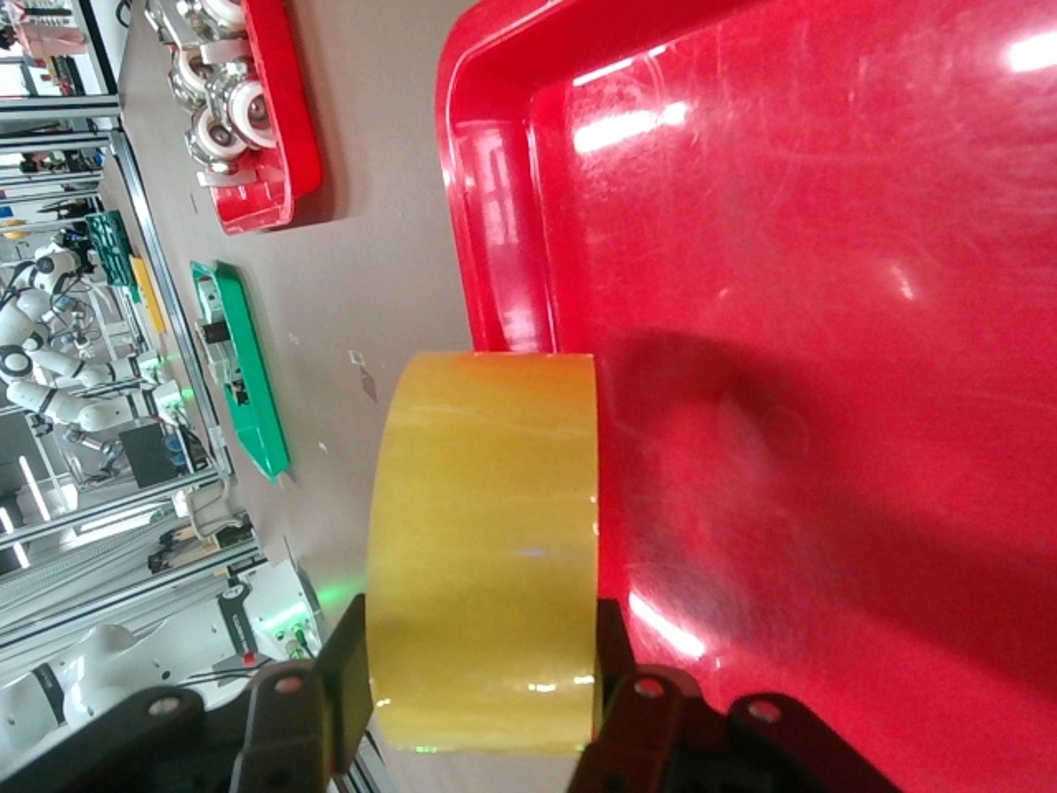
To blur out the part of the tray at pixel (x=793, y=331) for privacy, which half of the image should I blur, left or right?
A: left B: right
B
If the robot grabbed at the view's centre and missed the tray at pixel (x=793, y=331), on which side of the tray at pixel (x=793, y=331) did that attempt land, left or right?
A: right B: left
B
